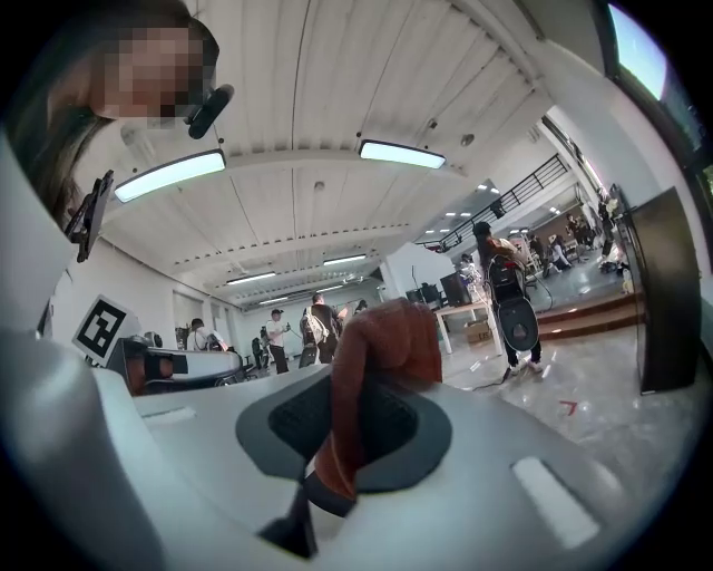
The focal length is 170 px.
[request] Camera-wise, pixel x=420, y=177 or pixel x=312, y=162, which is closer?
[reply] pixel x=312, y=162
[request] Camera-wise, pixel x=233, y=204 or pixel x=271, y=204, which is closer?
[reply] pixel x=233, y=204
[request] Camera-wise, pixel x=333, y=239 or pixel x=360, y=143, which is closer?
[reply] pixel x=360, y=143
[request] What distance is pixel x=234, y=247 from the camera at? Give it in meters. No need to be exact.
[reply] 3.0
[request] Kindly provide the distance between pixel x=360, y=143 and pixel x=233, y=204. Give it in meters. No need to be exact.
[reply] 1.9
